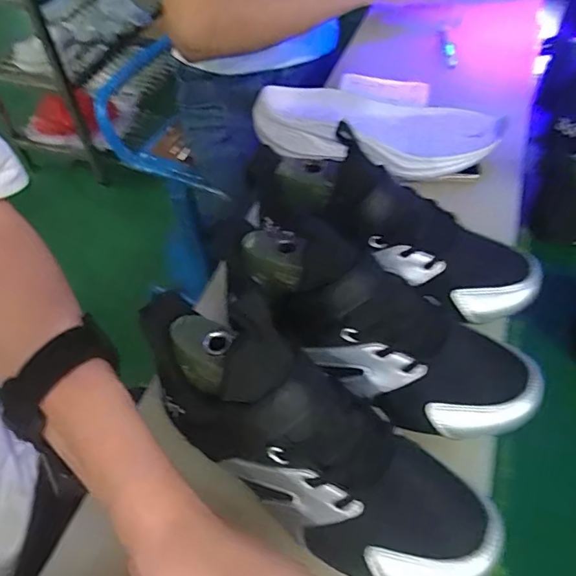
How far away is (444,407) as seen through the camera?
1.046ft

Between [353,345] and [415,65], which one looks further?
[415,65]

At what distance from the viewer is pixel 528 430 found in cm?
38.5

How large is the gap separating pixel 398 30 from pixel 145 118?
4.047ft

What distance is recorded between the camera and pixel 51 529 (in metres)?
0.373

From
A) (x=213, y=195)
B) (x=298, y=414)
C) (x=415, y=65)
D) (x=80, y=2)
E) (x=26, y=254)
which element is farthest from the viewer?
(x=80, y=2)

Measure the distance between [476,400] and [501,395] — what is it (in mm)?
17

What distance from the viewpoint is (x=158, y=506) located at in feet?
0.757

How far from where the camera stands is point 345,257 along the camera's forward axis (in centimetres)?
32.8

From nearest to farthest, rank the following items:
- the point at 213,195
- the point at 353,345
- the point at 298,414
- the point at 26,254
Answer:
the point at 298,414 < the point at 26,254 < the point at 353,345 < the point at 213,195

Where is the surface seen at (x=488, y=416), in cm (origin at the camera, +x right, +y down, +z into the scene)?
(12.3, 7.9, 31.4)

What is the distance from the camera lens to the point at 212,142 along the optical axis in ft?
2.858

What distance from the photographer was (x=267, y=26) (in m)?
0.592

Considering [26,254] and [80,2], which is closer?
[26,254]

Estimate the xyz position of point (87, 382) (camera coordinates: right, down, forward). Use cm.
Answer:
(-10.1, 4.8, 25.9)

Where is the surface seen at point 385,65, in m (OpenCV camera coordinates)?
(0.135, -0.310, 0.712)

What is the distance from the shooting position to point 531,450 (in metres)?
0.377

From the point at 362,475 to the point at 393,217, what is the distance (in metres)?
0.188

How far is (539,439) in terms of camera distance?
1.258 feet

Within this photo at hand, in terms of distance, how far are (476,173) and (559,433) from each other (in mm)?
241

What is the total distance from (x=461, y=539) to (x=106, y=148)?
1581mm

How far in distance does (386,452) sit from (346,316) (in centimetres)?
8.4

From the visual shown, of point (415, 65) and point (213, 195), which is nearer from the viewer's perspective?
point (415, 65)
